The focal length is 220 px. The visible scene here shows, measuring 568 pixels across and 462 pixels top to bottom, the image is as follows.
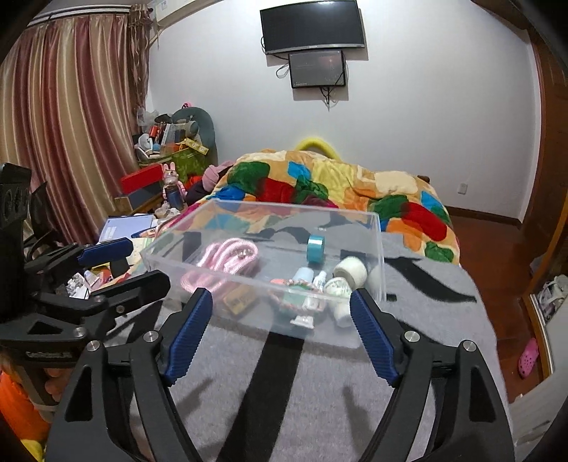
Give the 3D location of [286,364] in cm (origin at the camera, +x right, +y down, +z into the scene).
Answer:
(0.7, 11.8, 17.6)

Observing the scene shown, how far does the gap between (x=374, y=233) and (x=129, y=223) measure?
3.195 ft

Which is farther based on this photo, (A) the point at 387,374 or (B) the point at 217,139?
(B) the point at 217,139

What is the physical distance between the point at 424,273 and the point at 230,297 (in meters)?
0.26

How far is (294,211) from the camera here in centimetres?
30.2

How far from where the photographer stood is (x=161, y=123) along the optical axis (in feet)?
5.27

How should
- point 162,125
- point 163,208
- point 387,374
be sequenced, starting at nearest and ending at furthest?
point 387,374, point 163,208, point 162,125

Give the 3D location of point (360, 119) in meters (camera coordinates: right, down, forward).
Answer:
(0.594, -0.851, 1.372)

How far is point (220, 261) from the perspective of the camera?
0.28m

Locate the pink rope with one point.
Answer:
(227,256)

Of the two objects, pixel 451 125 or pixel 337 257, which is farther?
pixel 451 125

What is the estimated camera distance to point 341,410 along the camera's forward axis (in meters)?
0.13

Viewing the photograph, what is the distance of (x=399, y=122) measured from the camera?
1277mm

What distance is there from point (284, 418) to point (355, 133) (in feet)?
5.55

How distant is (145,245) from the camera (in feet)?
2.42

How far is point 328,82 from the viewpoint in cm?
121.5

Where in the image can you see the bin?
(375, 248)

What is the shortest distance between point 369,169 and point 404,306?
1.58 meters

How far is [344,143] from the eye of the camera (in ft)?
4.98
